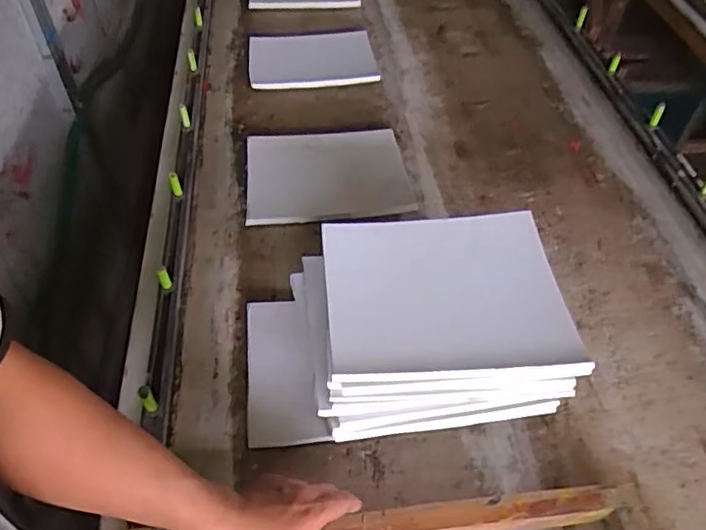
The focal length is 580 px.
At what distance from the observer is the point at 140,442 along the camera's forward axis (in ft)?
1.612

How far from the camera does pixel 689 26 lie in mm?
1310

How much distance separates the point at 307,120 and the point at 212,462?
64.6 centimetres

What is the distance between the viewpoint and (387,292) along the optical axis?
0.674 m

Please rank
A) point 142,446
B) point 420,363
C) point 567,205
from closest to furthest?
point 142,446 < point 420,363 < point 567,205

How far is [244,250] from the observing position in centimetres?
87.5

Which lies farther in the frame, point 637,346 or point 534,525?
point 637,346

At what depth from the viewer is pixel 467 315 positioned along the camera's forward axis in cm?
66.0

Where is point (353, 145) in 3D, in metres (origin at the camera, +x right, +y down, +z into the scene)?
(0.001, -0.206, 1.001)

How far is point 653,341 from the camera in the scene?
78.4cm

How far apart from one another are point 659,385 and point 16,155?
107.7 centimetres

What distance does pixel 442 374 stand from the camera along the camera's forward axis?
60.2 centimetres

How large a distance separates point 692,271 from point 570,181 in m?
0.236

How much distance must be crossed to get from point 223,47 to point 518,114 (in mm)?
609

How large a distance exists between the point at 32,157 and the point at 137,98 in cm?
67.7

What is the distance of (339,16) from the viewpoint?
124.9 centimetres

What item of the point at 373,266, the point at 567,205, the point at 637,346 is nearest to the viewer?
the point at 373,266

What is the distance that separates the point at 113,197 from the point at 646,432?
3.787 ft

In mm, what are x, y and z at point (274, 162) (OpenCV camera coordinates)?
(-132, -173, 976)

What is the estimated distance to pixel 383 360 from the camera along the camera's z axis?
608mm

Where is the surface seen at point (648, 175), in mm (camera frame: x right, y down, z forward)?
(513, -155, 1006)

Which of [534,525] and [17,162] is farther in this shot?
[17,162]
